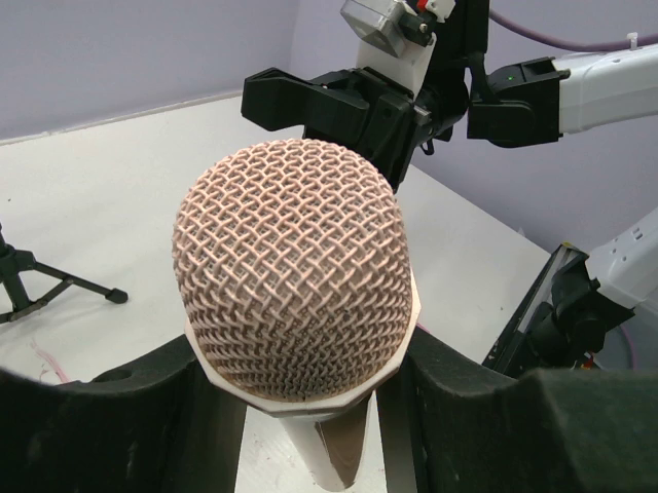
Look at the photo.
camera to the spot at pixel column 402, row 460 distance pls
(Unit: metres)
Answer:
0.083m
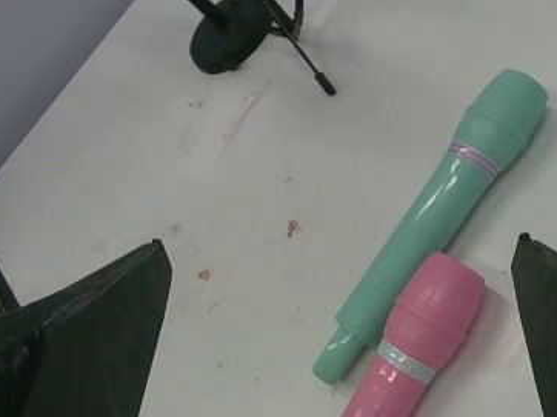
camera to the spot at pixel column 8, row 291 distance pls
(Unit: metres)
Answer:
0.720m
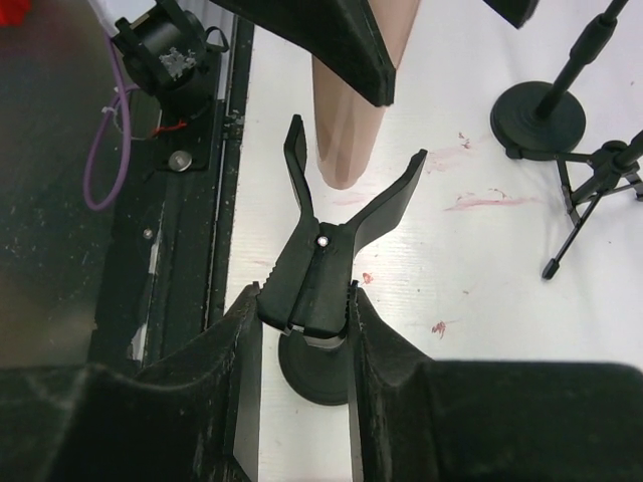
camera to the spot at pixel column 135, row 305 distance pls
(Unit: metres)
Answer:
0.444m
